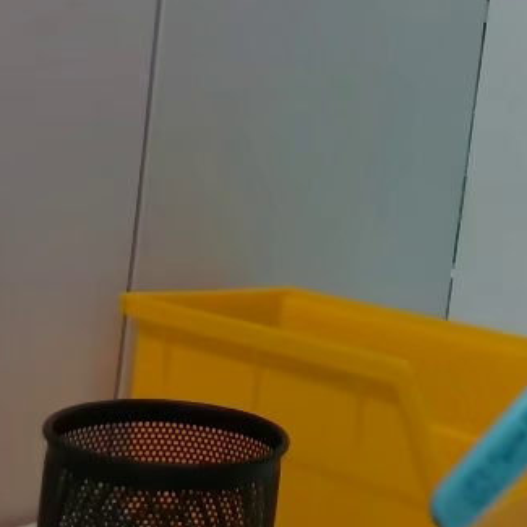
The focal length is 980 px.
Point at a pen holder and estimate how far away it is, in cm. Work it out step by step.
Position in the image: (159, 509)
Opposite edges: (39, 504), (274, 525)
Span in pixels = sqrt((274 - 39)^2 + (525 - 504)^2) = 236 px
Actual span: about 7.7 cm
Distance from the camera = focal length * actual span / span in pixels = 980 * 7.7 / 236 = 32.0 cm
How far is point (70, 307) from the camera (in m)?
0.527
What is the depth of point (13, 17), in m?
0.475
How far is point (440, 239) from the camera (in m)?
0.875
